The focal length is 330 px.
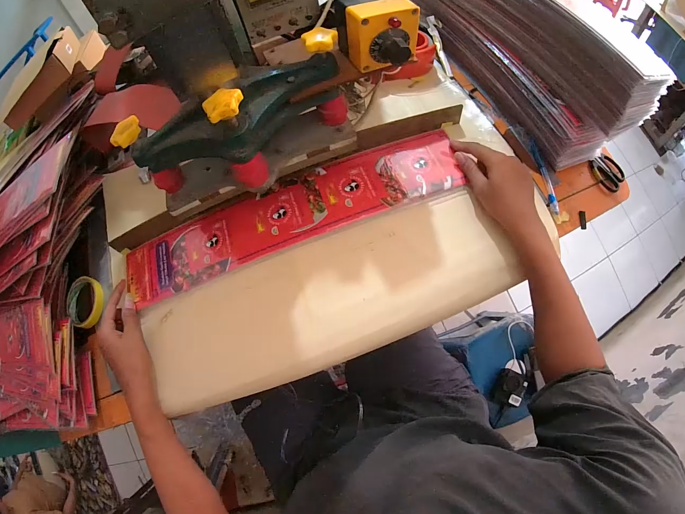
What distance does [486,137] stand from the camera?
46.5 centimetres

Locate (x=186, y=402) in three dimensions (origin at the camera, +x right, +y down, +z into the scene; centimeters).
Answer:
(-22.2, 20.0, 38.9)

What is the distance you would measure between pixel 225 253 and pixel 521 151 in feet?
1.581

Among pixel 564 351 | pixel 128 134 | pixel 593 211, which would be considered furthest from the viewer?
pixel 593 211

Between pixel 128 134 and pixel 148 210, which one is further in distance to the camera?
pixel 148 210

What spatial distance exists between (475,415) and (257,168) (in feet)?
1.669

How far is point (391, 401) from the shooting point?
1.576 feet

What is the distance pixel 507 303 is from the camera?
3.748ft

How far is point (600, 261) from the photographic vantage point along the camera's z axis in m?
1.215

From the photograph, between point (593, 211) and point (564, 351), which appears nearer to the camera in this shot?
point (564, 351)

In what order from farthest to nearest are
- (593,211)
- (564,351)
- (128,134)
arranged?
(593,211) > (564,351) > (128,134)

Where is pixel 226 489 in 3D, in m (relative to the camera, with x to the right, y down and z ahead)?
(-0.503, 0.960, 1.053)

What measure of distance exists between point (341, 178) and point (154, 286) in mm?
322

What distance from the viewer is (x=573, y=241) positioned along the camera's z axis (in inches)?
49.33

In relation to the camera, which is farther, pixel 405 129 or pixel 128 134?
pixel 405 129

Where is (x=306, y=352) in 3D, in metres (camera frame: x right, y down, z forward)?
(-0.046, 0.118, 0.395)

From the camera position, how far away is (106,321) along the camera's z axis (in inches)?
14.95

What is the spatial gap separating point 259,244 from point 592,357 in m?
0.479

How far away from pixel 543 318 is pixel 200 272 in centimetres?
47.2

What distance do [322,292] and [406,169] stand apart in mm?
210

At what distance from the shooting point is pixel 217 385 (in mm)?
394

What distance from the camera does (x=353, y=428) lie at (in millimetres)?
472

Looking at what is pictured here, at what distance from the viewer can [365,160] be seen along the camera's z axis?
1.529 ft
